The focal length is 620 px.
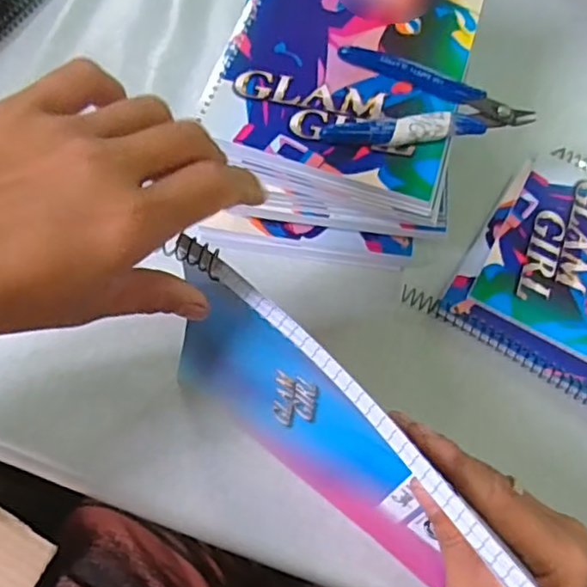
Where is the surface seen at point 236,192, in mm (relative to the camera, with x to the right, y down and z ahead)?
(-22, -38, 234)

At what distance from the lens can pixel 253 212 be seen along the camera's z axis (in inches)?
16.34

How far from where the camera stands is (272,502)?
1.176ft

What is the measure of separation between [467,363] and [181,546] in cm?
26.5

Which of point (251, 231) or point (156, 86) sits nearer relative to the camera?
point (251, 231)

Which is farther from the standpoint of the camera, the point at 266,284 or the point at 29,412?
the point at 266,284

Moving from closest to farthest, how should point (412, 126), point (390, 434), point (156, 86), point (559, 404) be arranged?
point (390, 434)
point (412, 126)
point (559, 404)
point (156, 86)

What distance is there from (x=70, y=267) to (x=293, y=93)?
222mm

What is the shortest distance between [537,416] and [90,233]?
0.307 m

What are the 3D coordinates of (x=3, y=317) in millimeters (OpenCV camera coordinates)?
(-93, 8, 196)

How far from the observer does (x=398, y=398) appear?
0.389 metres

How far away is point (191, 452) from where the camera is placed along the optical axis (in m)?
0.364

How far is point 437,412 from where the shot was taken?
0.386 metres

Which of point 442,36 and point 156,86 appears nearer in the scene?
point 442,36

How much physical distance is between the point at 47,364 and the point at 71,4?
31.4cm

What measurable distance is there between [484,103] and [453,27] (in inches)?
2.67

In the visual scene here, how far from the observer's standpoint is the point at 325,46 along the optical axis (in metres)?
0.389

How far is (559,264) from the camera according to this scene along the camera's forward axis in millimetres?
420

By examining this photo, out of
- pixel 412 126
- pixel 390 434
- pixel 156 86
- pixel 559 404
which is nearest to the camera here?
pixel 390 434

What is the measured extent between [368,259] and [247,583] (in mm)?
294

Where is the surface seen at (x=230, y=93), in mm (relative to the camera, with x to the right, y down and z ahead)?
(-38, -120, 368)

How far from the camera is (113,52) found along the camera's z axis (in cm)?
48.8

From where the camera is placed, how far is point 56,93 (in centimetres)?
21.4
